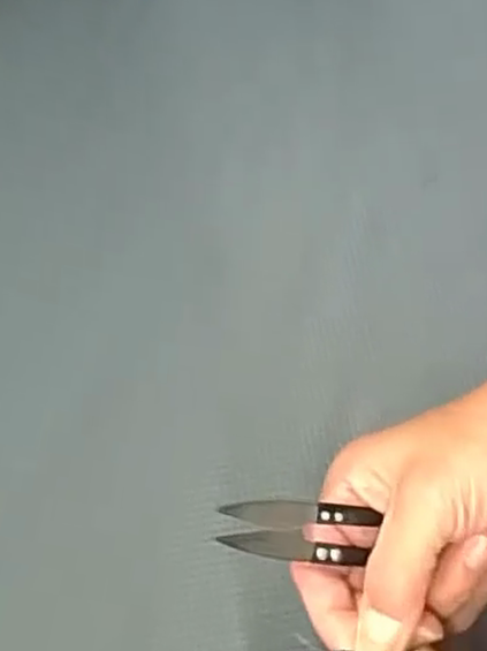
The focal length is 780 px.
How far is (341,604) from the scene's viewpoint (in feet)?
0.91

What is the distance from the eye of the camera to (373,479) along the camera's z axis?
284 millimetres

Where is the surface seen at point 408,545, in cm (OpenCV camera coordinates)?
(5.2, 6.8, 26.0)

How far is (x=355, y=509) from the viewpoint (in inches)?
11.28

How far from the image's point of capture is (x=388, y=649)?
0.854ft

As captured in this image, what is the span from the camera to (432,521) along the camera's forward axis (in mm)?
260

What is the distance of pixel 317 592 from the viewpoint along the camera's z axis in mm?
279

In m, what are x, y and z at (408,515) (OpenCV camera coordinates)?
(0.052, 0.059, 0.263)

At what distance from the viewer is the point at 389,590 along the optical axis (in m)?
0.26

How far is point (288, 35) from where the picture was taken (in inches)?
19.80

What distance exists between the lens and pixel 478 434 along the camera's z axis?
0.27 m

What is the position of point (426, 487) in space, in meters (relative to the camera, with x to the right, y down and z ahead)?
(0.058, 0.051, 0.262)
